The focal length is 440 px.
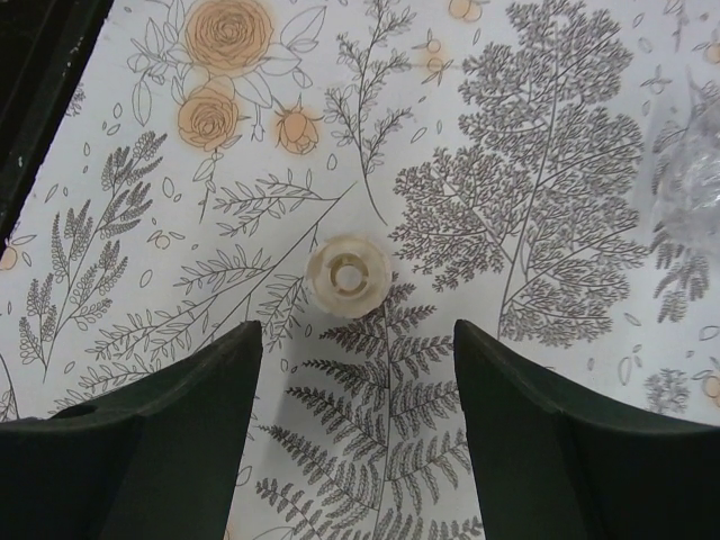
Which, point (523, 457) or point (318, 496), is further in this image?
point (318, 496)

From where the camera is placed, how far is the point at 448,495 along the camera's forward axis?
173 millimetres

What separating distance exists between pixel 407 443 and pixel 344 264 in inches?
3.00

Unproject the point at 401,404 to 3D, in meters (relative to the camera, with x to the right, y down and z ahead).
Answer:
(0.016, 0.052, 0.177)

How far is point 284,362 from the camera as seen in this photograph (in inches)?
7.04

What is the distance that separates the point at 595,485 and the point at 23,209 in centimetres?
22.5

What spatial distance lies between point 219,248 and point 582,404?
148mm

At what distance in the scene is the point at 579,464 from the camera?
6.3cm

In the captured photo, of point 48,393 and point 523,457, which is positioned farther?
point 48,393

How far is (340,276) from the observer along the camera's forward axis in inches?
6.28

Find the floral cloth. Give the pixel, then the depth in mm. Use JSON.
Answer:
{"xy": [540, 203], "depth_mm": 185}

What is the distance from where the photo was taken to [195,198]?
0.613 feet

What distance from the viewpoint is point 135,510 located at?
6.9 cm

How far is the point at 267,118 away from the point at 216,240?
5.7cm

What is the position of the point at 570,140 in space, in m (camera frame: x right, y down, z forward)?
(0.090, -0.058, 0.188)

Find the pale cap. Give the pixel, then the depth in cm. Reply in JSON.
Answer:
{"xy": [349, 273], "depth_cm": 16.0}

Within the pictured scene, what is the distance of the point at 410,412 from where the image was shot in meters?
0.176

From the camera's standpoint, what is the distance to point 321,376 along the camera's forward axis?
0.584 feet
